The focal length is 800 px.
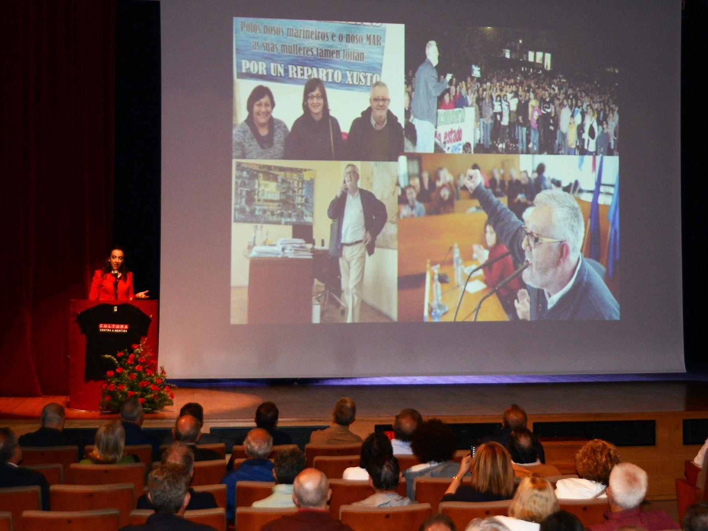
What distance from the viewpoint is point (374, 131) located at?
8006 millimetres

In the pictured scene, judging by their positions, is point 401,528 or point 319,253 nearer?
point 401,528

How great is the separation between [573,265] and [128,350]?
4520 millimetres

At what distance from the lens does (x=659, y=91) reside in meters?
8.57

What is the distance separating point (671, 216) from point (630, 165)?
0.73 meters

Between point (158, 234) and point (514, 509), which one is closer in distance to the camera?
point (514, 509)

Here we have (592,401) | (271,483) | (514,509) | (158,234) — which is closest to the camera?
(514,509)

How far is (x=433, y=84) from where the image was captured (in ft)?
26.5

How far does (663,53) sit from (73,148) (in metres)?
6.30

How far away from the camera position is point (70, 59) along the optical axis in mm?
8101

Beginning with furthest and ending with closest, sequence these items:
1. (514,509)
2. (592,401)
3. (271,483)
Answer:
(592,401)
(271,483)
(514,509)

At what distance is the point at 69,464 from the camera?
13.8 ft

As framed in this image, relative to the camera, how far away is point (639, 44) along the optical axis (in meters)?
8.51

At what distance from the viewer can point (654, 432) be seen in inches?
261

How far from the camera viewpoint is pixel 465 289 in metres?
8.16

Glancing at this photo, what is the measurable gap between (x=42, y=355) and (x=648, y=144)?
22.1ft

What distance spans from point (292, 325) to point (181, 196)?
1.68 metres

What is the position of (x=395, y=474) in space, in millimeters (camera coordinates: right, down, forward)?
(170, 846, 3226)

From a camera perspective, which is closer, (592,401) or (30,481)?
(30,481)

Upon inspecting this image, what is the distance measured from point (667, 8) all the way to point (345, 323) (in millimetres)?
4852

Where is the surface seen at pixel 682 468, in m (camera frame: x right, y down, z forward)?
(2.72, 1.68, 6.56)

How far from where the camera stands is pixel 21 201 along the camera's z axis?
8010 millimetres

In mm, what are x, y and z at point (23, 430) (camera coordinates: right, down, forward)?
(-2641, 1318, 6410)
